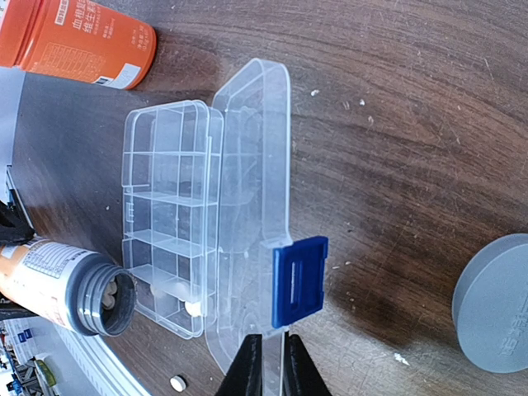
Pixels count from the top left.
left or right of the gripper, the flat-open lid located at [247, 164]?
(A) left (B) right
A
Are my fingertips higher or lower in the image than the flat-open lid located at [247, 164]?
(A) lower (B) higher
A
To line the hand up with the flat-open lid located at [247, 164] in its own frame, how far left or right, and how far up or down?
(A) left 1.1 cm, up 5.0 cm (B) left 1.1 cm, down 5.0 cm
A
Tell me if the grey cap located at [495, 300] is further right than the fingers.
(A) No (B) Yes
B
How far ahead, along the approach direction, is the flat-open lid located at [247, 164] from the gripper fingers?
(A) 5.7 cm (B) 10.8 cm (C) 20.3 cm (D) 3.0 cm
A
